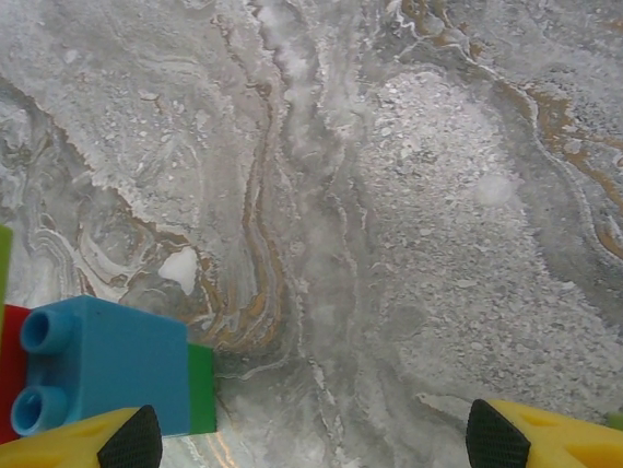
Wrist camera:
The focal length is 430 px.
**Fingertips to the green toy block at (202, 407): how far, in cm? No need to be exact. Digits only.**
7

